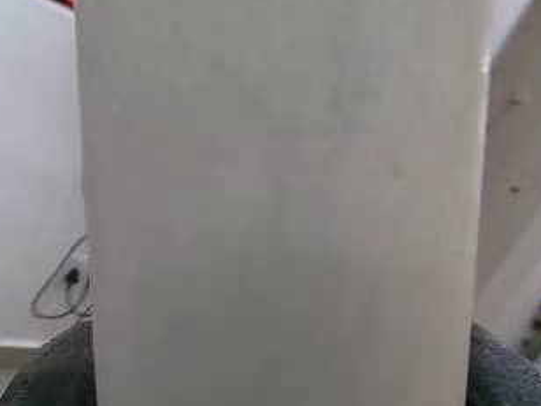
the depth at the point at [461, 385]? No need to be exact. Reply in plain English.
Maybe 7 cm.
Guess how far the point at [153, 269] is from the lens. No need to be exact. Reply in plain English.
Depth: 6 cm.
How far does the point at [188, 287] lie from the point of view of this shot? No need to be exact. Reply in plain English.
6 cm or so.
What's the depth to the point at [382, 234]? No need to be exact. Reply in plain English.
6 cm from the camera.
